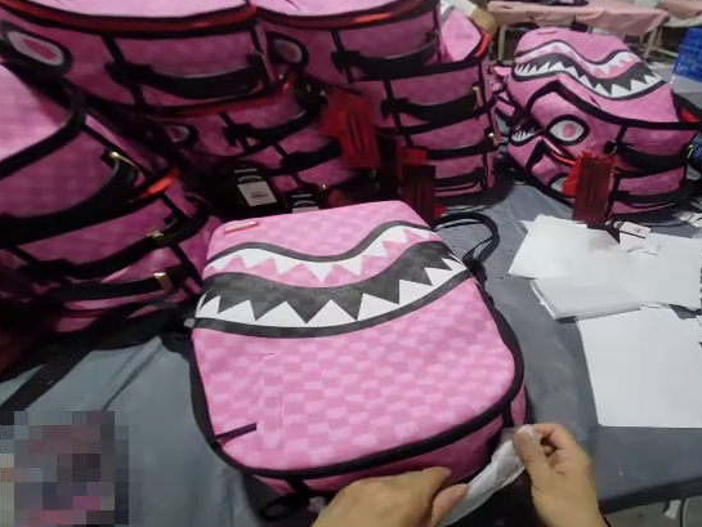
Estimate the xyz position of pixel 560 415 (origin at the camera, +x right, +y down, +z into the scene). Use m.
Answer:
(0.238, 0.234, 0.401)

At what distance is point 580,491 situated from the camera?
0.842 ft

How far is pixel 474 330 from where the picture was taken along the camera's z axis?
401 mm

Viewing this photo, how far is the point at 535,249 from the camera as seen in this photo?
27.49 inches

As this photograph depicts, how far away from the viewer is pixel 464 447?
308 mm

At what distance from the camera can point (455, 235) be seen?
0.792 meters

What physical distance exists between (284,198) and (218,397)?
60.9 cm

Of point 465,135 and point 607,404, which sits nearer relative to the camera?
point 607,404

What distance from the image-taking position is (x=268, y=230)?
1.922 ft

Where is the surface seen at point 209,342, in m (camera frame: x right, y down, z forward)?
(-0.129, 0.104, 0.447)

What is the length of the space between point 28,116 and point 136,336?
395 millimetres

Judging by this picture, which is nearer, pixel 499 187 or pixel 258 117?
pixel 258 117

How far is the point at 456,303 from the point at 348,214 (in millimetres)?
239

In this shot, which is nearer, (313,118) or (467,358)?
(467,358)

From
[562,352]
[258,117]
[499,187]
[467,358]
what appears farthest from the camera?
[499,187]

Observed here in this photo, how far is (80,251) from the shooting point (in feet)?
2.209

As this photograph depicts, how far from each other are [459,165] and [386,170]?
0.505 feet

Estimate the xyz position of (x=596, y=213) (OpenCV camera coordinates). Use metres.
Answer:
(0.481, -0.145, 0.735)

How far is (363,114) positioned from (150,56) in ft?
0.987

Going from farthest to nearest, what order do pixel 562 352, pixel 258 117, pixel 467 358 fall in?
pixel 258 117
pixel 562 352
pixel 467 358

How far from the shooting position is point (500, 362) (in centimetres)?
35.0

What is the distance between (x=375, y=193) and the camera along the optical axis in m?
0.939

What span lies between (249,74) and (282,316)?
527 millimetres
